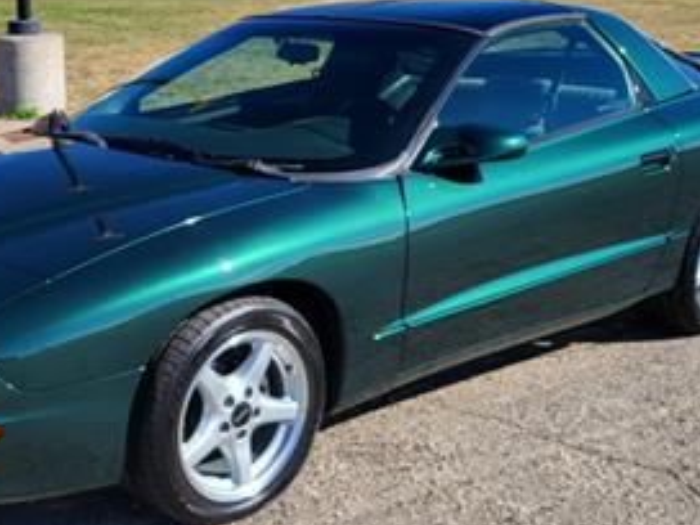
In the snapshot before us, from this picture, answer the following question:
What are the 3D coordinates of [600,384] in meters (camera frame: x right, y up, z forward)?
(0.93, -0.46, 4.71)

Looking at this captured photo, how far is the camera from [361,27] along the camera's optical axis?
4.49 m

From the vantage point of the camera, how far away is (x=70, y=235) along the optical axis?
327 cm

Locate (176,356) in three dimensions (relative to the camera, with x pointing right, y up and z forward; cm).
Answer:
(-46, -25, 313)

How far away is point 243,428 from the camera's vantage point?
3.38 metres

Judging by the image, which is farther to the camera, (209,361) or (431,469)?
(431,469)

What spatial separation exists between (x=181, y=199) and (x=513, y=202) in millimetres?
1196

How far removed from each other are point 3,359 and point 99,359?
0.25m

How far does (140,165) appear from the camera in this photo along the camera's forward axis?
3836 mm

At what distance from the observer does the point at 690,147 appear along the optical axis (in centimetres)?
491

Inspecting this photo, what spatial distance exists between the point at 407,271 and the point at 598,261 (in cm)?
108

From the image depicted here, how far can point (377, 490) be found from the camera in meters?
3.72

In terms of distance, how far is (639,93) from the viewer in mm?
4874

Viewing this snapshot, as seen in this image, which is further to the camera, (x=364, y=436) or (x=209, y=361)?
(x=364, y=436)

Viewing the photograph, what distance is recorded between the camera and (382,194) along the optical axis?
3741 millimetres

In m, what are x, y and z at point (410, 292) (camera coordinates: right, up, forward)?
(0.18, -0.09, 3.80)

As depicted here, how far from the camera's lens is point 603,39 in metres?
4.86

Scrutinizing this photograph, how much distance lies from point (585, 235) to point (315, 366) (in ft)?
4.50

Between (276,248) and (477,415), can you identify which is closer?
(276,248)

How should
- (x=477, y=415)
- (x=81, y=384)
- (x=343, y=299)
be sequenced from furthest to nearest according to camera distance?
(x=477, y=415)
(x=343, y=299)
(x=81, y=384)

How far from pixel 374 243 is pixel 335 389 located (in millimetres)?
461

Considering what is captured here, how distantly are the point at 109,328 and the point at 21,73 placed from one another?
743 cm

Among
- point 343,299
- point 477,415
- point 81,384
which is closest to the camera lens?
point 81,384
